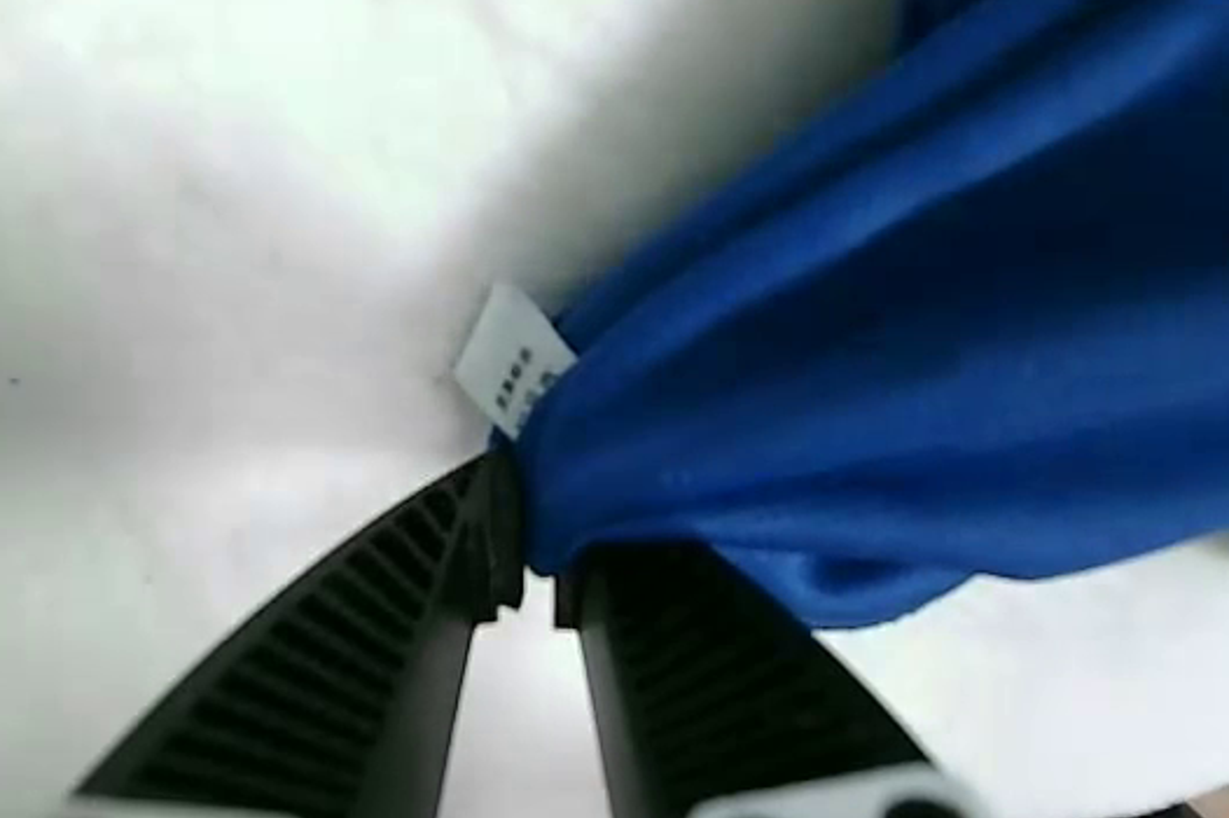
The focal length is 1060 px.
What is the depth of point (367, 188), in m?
0.112
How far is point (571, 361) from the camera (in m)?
0.116
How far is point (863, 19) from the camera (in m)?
0.105
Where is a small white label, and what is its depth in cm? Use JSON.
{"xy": [512, 365], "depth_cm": 11.8}
